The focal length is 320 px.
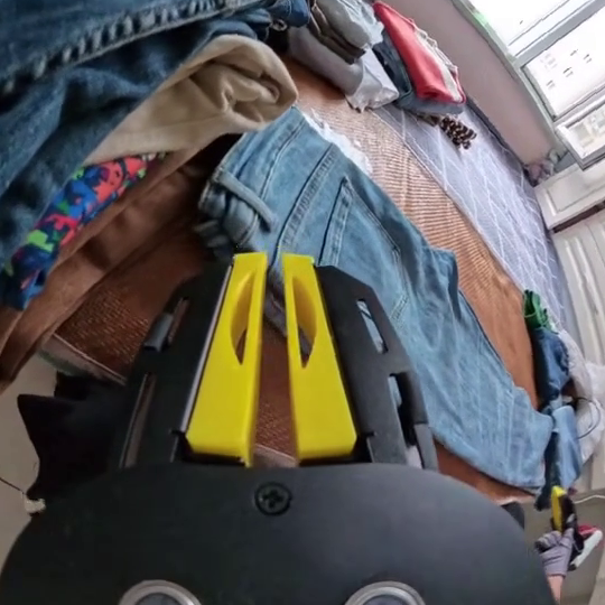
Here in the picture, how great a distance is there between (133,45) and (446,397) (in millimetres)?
817

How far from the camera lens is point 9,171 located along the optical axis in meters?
0.112

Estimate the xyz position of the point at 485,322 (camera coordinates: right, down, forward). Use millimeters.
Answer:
(680, 90, 1074)

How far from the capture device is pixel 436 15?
2.160 metres

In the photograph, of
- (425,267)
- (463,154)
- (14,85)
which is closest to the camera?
(14,85)

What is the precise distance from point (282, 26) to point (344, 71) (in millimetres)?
267

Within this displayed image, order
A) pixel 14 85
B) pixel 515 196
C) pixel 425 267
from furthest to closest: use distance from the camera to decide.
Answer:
pixel 515 196 > pixel 425 267 > pixel 14 85

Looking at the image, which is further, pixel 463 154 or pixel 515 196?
pixel 515 196

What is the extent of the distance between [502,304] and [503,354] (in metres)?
0.267

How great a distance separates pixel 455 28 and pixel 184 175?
3.606 meters

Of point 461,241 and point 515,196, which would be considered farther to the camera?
point 515,196

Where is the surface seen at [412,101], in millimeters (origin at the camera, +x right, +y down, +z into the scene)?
(497, -842, 1135)

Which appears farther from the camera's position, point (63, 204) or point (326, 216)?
point (326, 216)

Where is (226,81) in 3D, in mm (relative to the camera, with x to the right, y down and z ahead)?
(-80, -240, 282)

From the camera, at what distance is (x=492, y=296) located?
121.0 centimetres

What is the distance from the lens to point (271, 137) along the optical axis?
0.482 metres

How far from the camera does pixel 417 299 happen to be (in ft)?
2.295

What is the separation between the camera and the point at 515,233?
6.450 feet

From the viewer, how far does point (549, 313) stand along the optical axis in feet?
6.628

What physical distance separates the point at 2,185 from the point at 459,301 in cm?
97.8

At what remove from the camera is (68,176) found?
17.3 cm

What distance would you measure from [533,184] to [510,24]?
1.955m

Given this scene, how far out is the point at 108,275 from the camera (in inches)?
13.26
